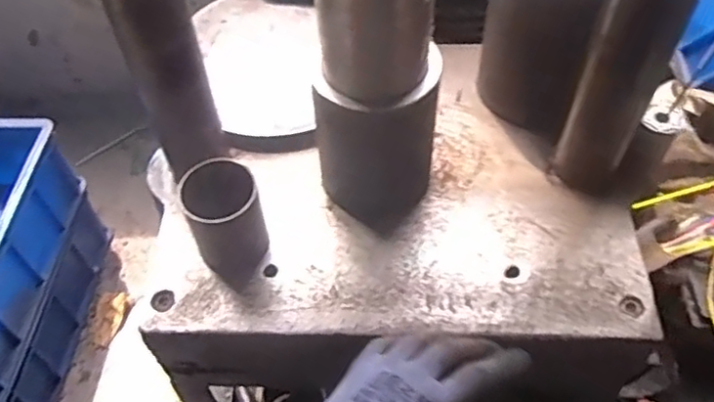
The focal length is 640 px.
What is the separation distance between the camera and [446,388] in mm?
428

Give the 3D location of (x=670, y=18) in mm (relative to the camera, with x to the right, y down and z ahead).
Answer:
(237, -139, 495)

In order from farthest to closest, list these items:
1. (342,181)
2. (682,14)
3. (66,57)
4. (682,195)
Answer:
(66,57)
(682,195)
(342,181)
(682,14)

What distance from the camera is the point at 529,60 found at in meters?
0.642

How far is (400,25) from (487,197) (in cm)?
22.7

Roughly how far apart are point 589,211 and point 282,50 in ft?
1.289

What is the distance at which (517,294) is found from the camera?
1.913ft

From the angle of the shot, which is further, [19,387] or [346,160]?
[19,387]

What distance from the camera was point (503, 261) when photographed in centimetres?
60.2

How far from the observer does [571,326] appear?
0.562 metres

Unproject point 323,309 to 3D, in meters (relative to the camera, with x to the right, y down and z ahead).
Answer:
(-0.031, 0.097, 0.577)

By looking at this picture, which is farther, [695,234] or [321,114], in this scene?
[695,234]

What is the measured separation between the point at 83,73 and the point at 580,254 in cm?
111.8

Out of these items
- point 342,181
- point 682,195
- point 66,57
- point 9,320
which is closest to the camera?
point 342,181

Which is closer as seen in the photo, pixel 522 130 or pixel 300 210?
pixel 522 130

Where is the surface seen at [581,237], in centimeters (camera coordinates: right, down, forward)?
(21.1, 3.4, 61.7)

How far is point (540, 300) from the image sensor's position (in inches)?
22.79

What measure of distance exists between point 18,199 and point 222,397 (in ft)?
1.324

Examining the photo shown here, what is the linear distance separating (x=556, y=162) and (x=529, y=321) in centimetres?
17.9

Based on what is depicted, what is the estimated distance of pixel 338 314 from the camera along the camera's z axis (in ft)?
1.881

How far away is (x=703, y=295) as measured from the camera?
26.39 inches

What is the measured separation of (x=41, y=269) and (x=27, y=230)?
70 mm

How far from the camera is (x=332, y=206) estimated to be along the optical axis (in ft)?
2.104
